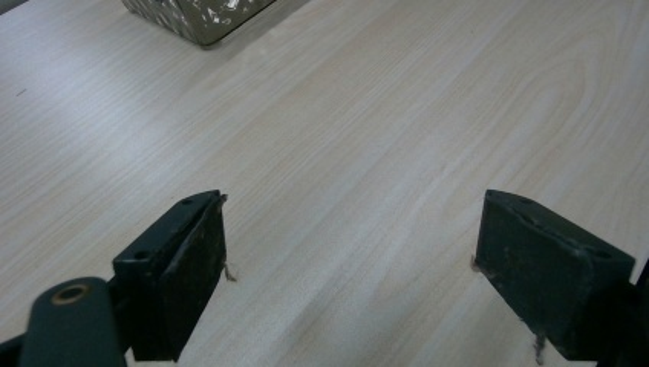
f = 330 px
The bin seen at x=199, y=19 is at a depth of 0.237 meters.
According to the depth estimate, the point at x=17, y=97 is 0.270 meters from the camera.
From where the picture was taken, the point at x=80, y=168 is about 0.205 meters away.
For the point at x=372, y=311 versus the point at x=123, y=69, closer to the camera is the point at x=372, y=311.
